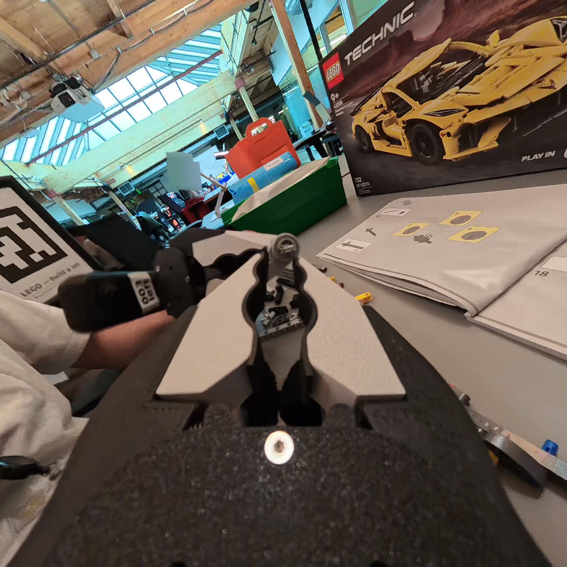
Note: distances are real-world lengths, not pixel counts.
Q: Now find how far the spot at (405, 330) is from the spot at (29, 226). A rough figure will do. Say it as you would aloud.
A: eighty-six centimetres
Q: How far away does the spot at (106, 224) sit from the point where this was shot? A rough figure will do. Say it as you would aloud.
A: one hundred thirty-one centimetres
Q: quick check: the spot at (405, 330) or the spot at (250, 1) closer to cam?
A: the spot at (405, 330)
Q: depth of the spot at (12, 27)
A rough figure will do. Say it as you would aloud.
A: two hundred eighty-eight centimetres
